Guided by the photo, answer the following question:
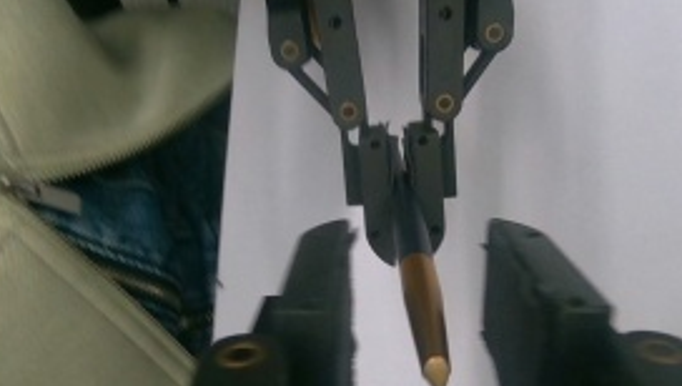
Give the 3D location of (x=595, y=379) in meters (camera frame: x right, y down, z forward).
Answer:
(0.034, 0.025, 0.070)

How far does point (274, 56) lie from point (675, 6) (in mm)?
210

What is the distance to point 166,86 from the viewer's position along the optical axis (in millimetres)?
312

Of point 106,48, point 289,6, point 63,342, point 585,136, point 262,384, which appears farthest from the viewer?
point 106,48

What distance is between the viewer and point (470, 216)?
0.245m

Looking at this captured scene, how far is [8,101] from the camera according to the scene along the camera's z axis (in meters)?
0.239

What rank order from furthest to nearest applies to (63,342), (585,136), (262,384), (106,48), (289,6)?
(106,48), (585,136), (63,342), (289,6), (262,384)

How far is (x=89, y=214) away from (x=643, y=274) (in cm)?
24.3

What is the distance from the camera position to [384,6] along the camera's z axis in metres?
0.269

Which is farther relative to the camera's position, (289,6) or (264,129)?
(264,129)

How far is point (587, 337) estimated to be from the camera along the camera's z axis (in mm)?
70

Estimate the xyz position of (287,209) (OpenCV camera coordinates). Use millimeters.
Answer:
(-24, 8, 255)

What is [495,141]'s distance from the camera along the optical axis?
0.820 ft

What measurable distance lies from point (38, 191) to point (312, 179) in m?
0.112

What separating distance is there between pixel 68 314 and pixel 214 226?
10.0cm

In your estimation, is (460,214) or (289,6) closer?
(289,6)

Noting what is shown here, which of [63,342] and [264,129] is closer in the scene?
[63,342]

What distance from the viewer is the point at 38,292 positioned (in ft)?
0.705

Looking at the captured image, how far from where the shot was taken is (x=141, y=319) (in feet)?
0.785

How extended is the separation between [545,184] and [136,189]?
0.629ft

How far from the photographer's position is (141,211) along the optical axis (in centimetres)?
26.3

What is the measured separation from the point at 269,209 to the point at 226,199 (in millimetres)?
21

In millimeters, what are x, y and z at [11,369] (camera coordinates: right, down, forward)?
(-125, 68, 210)
